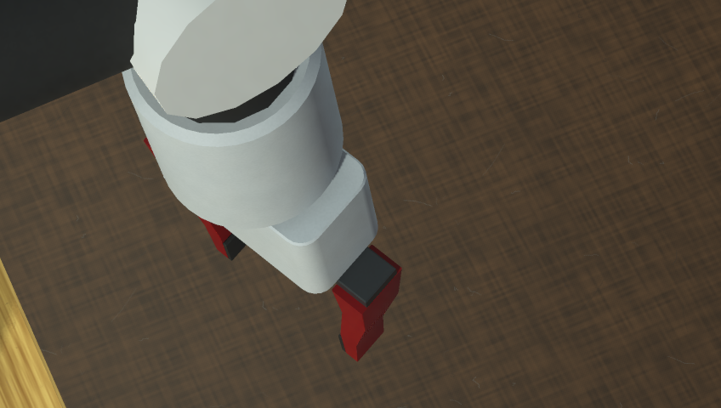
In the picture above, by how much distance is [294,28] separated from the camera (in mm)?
763

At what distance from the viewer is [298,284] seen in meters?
0.939

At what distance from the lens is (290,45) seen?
76.9 centimetres

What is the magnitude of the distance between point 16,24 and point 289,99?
12.4 centimetres

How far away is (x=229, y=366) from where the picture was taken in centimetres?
229.6

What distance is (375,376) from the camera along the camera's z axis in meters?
2.294

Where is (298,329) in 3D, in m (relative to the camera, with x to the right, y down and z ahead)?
(-0.052, 0.104, 2.313)

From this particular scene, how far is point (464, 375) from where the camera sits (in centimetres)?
229.6

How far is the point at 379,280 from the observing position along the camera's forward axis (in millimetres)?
941

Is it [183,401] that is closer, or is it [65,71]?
[65,71]

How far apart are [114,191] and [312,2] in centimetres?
162.7

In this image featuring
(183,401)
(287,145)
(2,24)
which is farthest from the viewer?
(183,401)

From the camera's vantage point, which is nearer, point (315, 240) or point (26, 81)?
point (26, 81)

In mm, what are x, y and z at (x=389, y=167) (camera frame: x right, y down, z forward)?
(25, -32, 2388)

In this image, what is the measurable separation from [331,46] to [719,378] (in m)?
0.453

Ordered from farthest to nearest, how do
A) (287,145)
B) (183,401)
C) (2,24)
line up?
(183,401) → (287,145) → (2,24)

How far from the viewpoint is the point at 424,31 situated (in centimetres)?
245.3

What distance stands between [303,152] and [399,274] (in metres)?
0.108

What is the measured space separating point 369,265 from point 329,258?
0.028m

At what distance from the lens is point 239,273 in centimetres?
233.7

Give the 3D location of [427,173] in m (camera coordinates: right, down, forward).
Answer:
(0.057, -0.026, 2.385)

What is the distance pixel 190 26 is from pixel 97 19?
0.025 metres

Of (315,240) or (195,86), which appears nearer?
(195,86)
